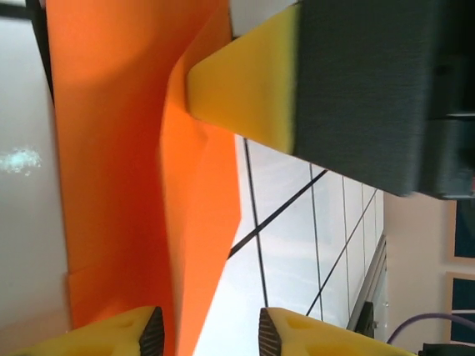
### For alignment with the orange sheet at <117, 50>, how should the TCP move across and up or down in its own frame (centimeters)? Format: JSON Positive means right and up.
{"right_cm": -2.9, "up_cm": 6.9}

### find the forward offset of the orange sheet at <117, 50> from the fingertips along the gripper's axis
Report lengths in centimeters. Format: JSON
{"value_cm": 4.3}

